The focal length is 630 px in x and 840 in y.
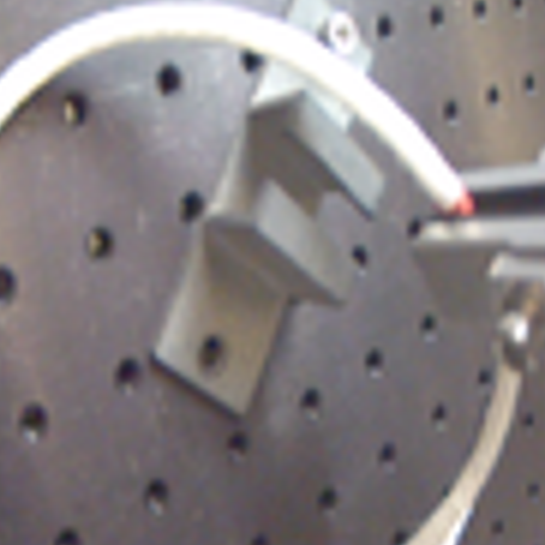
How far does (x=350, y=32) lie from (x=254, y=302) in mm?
61

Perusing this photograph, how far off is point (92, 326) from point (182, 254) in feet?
0.084

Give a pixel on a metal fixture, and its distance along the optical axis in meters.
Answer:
[260,248], 0.142 meters

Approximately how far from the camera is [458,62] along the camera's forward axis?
0.660 ft

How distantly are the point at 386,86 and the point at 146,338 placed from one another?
0.091m

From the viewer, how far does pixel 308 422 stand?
0.569 feet

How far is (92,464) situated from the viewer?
140 millimetres

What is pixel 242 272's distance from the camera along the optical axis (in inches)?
6.18

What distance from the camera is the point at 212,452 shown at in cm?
15.8

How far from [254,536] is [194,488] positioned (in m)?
0.022

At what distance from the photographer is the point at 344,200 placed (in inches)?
6.99

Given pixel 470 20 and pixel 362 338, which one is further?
pixel 470 20

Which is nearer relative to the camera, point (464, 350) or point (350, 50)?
point (350, 50)

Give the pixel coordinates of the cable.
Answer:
(194,20)

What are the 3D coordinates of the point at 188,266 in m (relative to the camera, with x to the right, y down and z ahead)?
(-0.020, -0.001, 0.149)

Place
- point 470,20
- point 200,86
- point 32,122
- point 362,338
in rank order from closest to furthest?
point 32,122 < point 200,86 < point 362,338 < point 470,20

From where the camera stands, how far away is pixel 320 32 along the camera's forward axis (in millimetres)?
165

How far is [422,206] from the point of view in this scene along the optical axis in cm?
19.4

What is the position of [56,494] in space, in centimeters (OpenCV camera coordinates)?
(-5.0, 3.8, 13.6)
